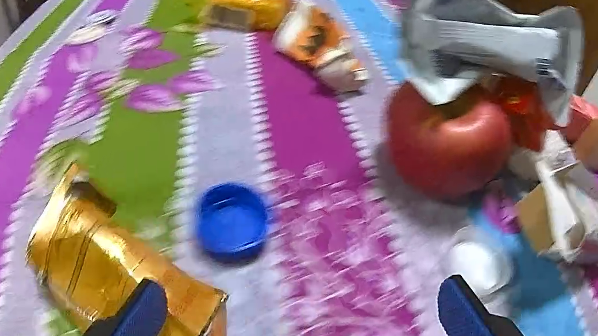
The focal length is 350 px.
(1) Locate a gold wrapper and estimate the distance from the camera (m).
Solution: (116, 270), 0.11 m
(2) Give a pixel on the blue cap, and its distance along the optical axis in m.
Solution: (233, 221), 0.17 m
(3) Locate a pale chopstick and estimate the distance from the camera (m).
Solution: There isn't a pale chopstick in this view.
